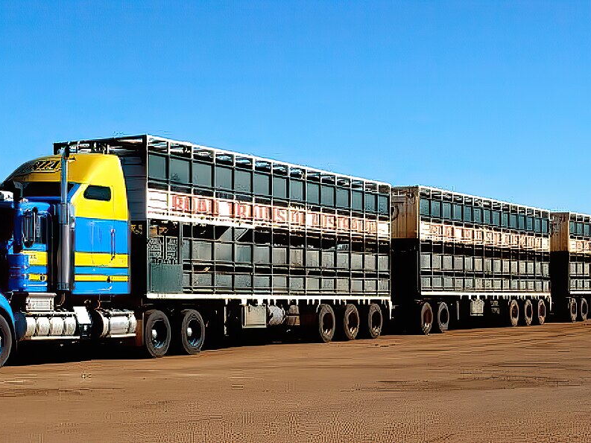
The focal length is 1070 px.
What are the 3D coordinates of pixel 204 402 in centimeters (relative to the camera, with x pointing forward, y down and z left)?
(1388, 236, 118)

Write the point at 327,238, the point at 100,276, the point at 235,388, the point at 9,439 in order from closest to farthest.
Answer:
the point at 9,439 → the point at 235,388 → the point at 100,276 → the point at 327,238

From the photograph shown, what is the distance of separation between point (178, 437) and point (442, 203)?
28119 mm

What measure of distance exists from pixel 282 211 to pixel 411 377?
36.5 feet

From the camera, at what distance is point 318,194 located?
3048 centimetres

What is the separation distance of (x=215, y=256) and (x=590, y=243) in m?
31.7

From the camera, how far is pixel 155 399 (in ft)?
46.6

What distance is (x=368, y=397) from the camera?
48.1ft

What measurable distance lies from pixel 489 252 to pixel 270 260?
1540 cm

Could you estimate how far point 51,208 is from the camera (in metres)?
21.3

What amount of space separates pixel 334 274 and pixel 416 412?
61.2 feet

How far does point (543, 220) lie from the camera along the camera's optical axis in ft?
156

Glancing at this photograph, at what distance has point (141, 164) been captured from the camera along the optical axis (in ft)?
76.5

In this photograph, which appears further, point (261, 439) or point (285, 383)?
point (285, 383)

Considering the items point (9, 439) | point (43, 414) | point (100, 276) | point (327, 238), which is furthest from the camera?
point (327, 238)

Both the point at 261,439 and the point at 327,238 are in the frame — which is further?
the point at 327,238

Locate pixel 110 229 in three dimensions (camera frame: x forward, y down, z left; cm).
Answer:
(2264, 17, 394)

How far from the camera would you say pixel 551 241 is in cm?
4981

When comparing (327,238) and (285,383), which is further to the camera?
(327,238)

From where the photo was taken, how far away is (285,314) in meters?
29.2

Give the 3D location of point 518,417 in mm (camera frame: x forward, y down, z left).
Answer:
(12201, 2217, -2518)

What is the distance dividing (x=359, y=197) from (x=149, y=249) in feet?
35.5

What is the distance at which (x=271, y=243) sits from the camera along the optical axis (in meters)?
28.1
